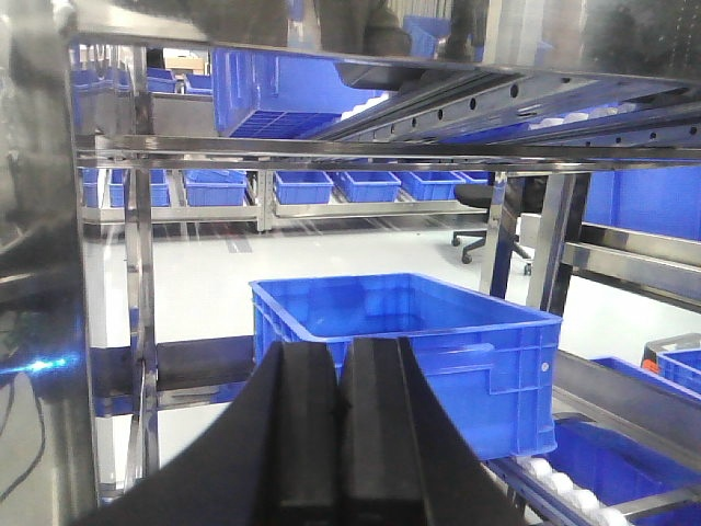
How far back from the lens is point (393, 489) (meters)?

0.075 meters from the camera.

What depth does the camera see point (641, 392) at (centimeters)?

82.5 centimeters from the camera.

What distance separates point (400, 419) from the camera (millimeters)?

The depth is 90 millimeters.

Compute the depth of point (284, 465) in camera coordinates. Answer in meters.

It's about 0.084 meters away.

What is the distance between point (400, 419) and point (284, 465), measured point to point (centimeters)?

Around 2.0 centimeters.

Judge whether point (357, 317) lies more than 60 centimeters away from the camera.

yep

